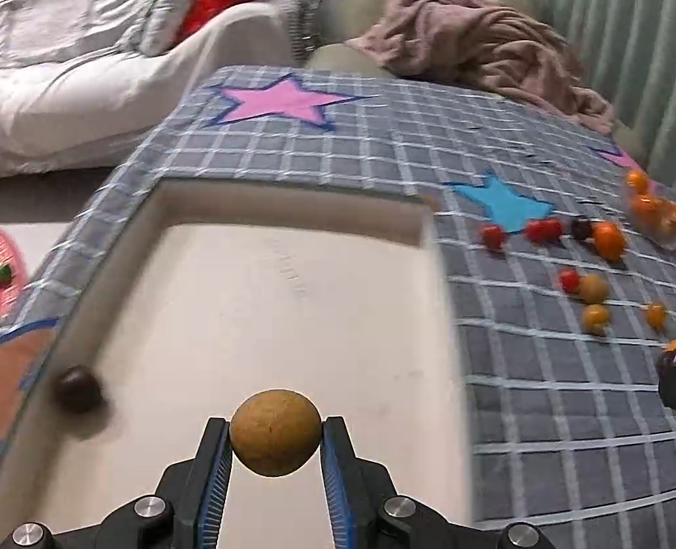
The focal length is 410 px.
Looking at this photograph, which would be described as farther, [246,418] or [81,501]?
[81,501]

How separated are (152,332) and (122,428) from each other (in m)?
0.06

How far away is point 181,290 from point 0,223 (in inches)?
55.25

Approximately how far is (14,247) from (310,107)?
0.54 metres

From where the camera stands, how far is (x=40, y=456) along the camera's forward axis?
5.63 inches

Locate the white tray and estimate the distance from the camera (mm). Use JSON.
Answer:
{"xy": [292, 268], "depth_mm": 272}

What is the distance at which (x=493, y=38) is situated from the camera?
0.90 metres

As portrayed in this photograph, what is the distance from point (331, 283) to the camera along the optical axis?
10.47 inches

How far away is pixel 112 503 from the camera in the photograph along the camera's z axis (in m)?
0.14

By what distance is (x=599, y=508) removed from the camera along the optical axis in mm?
170

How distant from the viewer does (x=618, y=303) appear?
0.30 m

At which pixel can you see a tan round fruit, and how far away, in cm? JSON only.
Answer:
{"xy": [274, 432], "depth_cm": 10.1}

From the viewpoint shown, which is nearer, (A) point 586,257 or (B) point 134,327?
(B) point 134,327

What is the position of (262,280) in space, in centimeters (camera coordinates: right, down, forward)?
(-4.8, 0.3, 26.1)

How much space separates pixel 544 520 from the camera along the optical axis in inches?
6.51

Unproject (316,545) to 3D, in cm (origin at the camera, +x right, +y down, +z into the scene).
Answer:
(-0.6, 11.6, 14.8)

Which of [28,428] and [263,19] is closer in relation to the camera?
[28,428]

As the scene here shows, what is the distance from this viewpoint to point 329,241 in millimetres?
297

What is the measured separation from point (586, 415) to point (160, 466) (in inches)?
9.81
